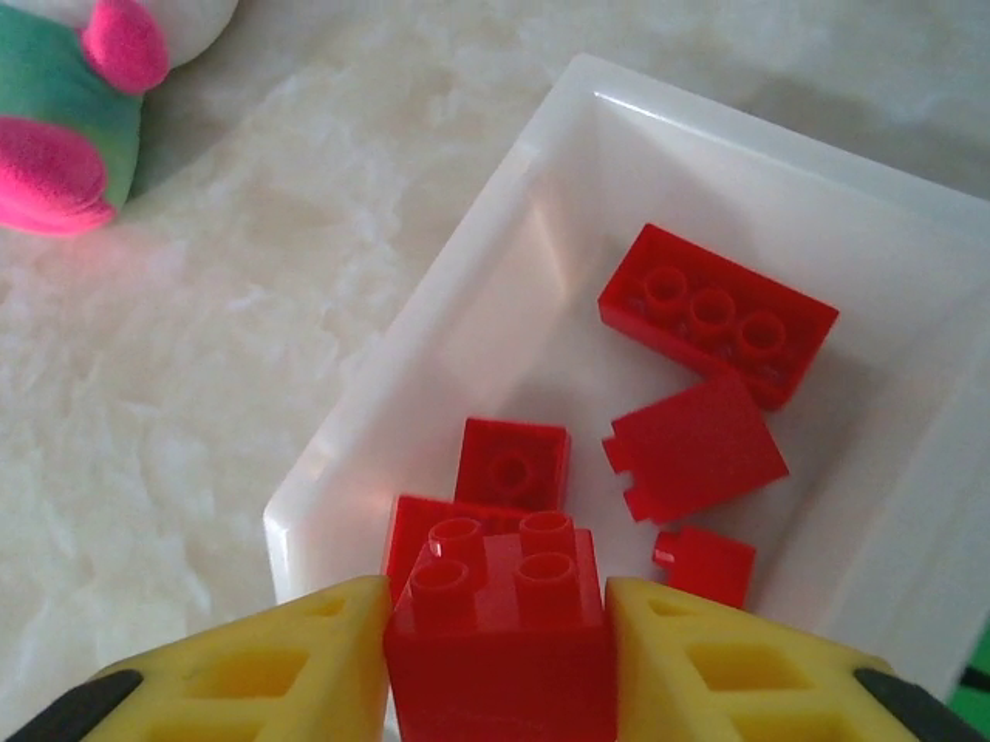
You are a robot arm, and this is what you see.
1. For the white three-part tray at <871, 540> to come late in a sideways sweep across the picture, which side should the sweep start on, right or left?
left
2. If you push the white three-part tray at <871, 540> toward the centre of the photo, on which side of it are you, left or right?
right
3. If the image were rotated by four quarter turns, would the lego at <678, 297> sit on the left or right?
right
